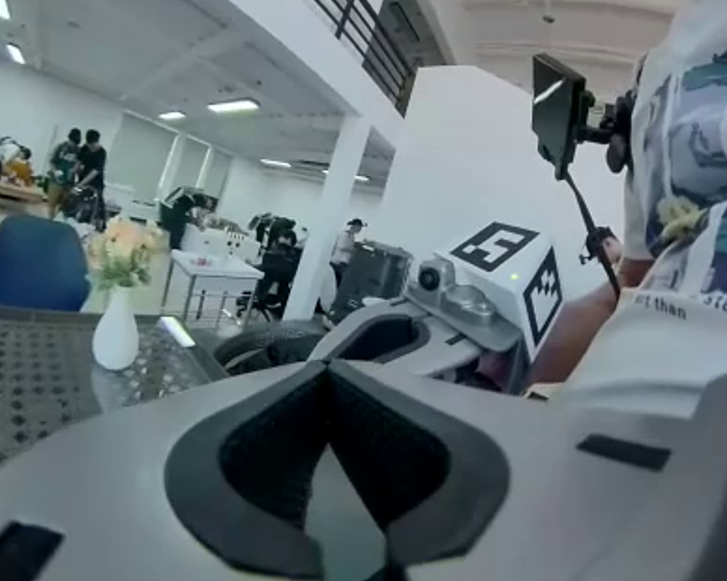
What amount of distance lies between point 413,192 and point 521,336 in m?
3.595

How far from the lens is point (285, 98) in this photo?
3.212 meters

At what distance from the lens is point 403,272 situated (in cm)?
306.2

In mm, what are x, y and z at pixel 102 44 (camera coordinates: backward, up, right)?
(-1818, 3068, -3385)

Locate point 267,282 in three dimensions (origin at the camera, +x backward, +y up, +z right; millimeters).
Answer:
(-3277, 76, -1143)

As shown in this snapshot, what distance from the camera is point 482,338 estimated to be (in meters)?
0.185

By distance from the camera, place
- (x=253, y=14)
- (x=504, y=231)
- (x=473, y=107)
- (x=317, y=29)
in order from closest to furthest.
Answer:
1. (x=504, y=231)
2. (x=253, y=14)
3. (x=317, y=29)
4. (x=473, y=107)

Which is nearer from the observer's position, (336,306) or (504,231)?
(504,231)

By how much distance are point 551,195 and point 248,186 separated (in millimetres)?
6277

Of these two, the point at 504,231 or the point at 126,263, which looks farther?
the point at 126,263

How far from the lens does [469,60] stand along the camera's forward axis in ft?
15.757

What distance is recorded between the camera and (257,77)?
8.876 ft

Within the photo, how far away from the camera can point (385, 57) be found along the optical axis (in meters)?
2.876

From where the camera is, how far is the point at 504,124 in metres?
2.943

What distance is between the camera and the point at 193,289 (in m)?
1.987

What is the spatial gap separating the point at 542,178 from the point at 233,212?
6329mm

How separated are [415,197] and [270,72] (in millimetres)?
2373

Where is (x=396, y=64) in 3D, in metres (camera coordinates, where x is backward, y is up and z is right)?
(-3.125, 3.038, 0.561)

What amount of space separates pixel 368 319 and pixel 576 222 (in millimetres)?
3553

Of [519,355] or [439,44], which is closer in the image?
[519,355]

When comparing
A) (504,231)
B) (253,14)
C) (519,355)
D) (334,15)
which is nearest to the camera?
(519,355)

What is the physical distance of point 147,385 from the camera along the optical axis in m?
0.545

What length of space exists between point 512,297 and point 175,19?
11.217 feet
